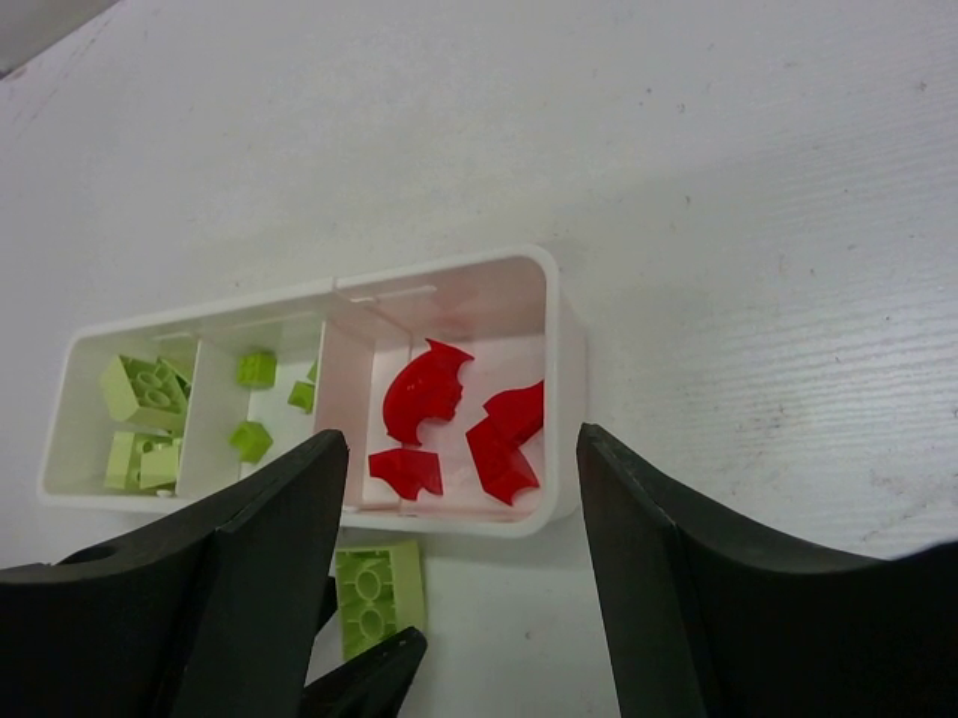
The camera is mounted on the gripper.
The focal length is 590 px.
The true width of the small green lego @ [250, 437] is 2.0cm.
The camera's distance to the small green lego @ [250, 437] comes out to 30.8cm.
